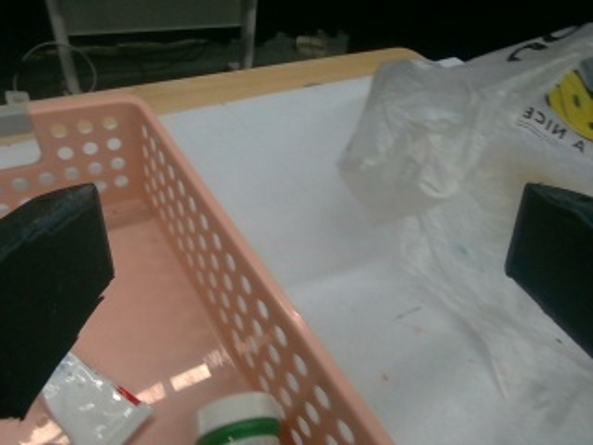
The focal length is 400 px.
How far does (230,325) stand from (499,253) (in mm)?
233

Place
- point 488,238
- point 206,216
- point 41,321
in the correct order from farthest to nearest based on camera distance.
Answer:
1. point 488,238
2. point 206,216
3. point 41,321

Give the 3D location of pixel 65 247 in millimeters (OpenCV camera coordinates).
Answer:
(-39, 4, 67)

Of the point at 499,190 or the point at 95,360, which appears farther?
the point at 499,190

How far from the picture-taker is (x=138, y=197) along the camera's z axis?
29.8 cm

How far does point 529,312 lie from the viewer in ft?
0.960

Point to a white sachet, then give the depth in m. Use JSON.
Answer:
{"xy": [95, 410], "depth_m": 0.198}

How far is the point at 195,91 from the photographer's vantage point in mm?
453

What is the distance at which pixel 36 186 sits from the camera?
0.829 ft

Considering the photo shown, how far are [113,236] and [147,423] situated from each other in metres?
0.130

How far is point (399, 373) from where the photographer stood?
243 mm

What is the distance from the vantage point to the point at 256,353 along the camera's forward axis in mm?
199

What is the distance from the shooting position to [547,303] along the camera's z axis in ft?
0.251

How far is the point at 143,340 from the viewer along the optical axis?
228 millimetres

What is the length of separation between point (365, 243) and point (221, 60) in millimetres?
1713

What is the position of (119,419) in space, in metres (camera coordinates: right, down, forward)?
(-0.088, 0.098, 0.197)

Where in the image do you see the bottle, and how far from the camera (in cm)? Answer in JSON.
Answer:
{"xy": [243, 419], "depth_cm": 17.1}

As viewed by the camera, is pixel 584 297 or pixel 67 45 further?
pixel 67 45

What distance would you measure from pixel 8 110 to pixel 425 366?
291mm
